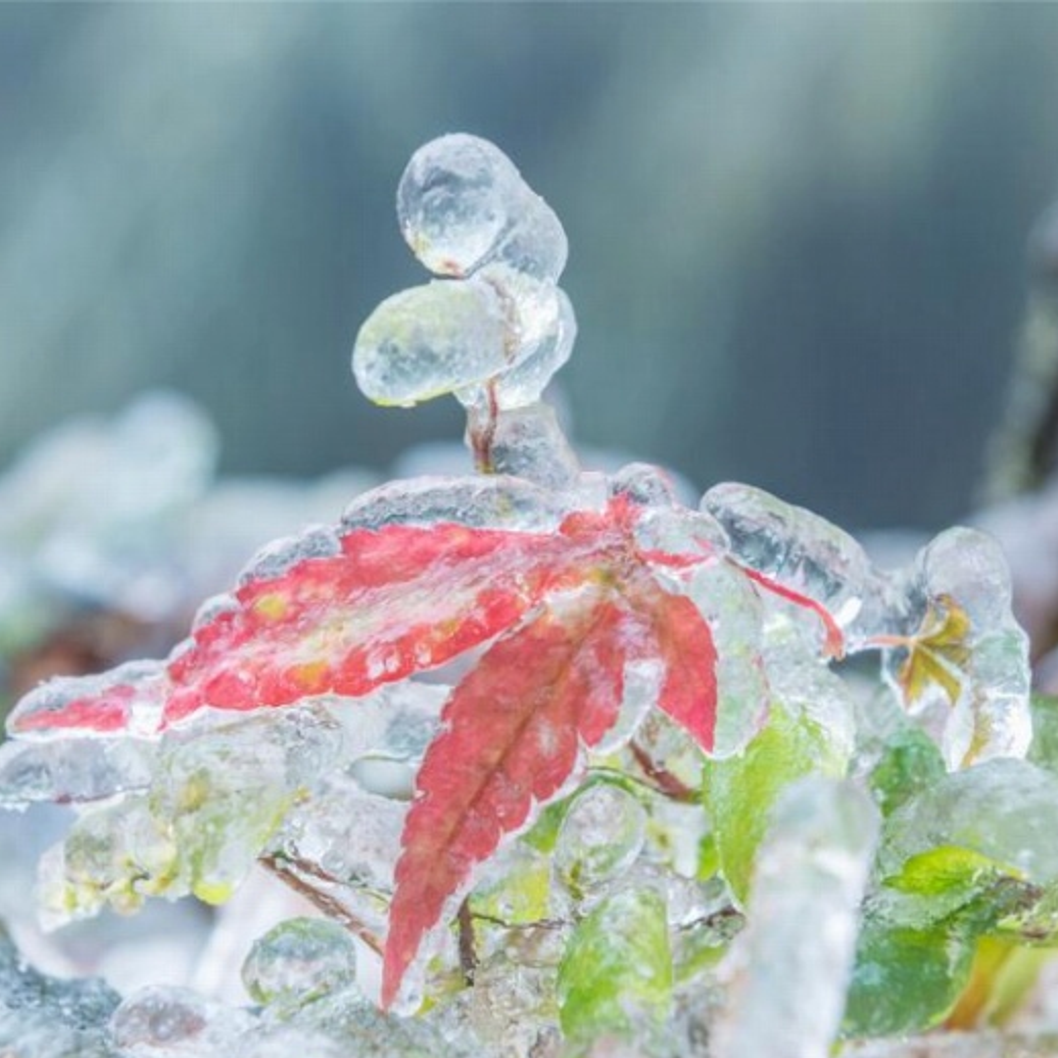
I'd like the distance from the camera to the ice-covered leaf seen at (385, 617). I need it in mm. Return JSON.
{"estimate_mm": 138}
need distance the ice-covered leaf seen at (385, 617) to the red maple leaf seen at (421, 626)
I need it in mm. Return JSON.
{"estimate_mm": 3}
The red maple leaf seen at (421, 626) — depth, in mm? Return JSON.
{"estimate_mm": 138}
